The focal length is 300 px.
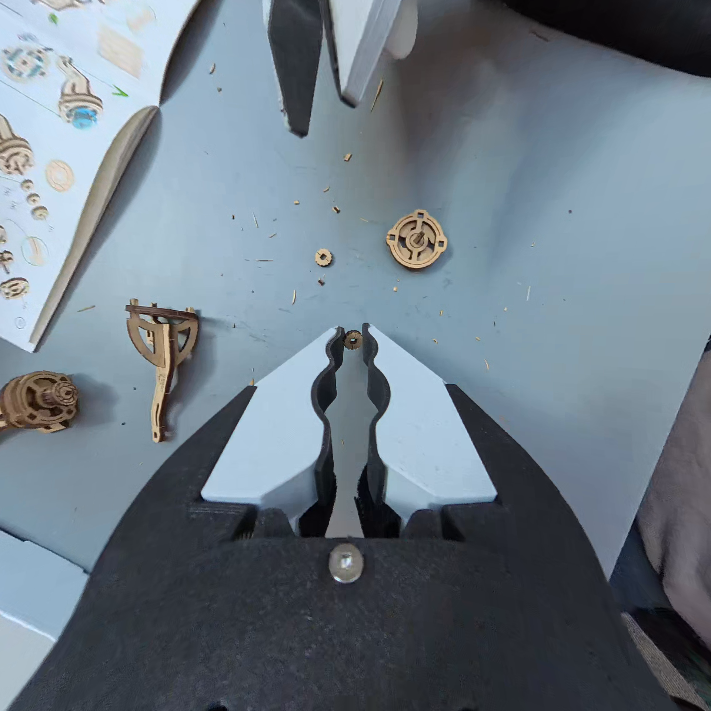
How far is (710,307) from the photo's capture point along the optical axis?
170 mm

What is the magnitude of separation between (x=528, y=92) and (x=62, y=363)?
0.30m

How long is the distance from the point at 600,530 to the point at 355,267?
0.21 meters

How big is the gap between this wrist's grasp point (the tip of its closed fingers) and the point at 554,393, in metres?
0.12

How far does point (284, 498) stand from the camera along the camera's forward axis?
68 millimetres

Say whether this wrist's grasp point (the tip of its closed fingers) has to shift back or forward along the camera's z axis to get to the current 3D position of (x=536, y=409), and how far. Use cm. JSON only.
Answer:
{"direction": "forward", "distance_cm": 2.2}

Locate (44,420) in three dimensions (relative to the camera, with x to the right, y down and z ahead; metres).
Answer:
(-0.158, 0.033, 0.152)

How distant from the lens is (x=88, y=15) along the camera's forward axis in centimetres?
15.1

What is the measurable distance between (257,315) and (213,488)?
11.9 centimetres

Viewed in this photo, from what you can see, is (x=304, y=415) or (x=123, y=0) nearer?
(x=304, y=415)

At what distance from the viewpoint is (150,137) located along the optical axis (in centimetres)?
16.2

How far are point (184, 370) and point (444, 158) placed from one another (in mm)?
188

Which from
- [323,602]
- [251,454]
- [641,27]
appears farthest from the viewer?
[641,27]

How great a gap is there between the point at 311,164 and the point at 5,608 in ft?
0.89

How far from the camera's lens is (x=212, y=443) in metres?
0.08

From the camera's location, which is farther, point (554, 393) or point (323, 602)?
point (554, 393)

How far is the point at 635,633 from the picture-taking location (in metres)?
0.46

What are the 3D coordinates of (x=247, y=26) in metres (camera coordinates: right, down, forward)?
(-0.057, -0.174, 0.158)

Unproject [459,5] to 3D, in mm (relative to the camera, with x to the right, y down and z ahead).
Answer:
(55, -185, 157)

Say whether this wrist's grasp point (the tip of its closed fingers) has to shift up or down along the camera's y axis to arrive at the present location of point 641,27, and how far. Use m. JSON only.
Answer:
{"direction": "up", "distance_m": 0.148}

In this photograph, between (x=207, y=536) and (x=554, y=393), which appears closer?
(x=207, y=536)

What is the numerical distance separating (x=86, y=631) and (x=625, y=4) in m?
0.29

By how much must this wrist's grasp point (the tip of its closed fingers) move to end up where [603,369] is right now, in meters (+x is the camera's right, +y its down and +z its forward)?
(0.145, 0.022, 0.020)

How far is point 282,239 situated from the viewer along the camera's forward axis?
0.546 feet

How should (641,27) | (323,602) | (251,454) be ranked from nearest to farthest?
(323,602), (251,454), (641,27)

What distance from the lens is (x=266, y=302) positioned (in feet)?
0.55

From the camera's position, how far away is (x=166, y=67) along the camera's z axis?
0.15 metres
